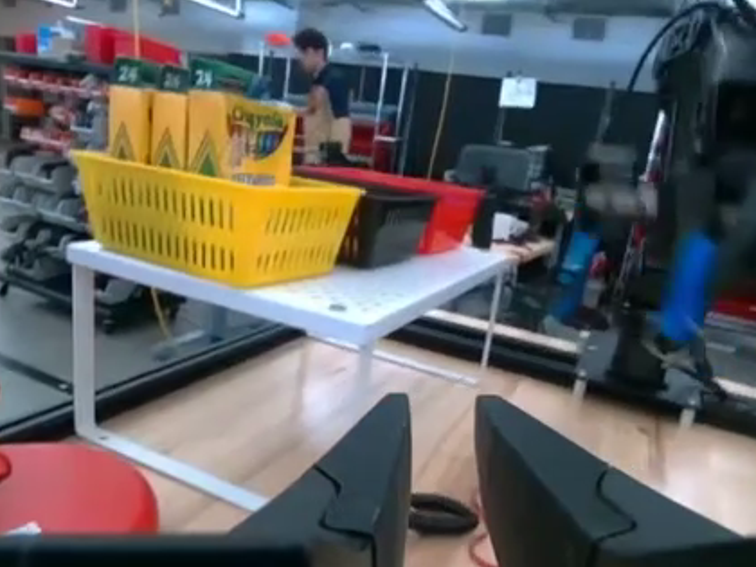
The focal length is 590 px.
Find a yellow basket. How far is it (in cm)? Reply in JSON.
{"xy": [249, 236], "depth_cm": 31.5}
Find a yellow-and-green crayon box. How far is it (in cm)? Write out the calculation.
Position in the image: (240, 130)
Opposite edges: (188, 127), (291, 145)
Apparent size = √((291 − 188)² + (145 − 127)²) = 105 px
Actual size ≈ 6.5 cm
Distance from the camera = focal length × actual size ÷ apparent size = 590 × 6.5 ÷ 105 = 36.5 cm
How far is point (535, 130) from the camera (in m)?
4.148
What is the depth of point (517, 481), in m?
0.079
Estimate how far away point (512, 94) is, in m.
4.131
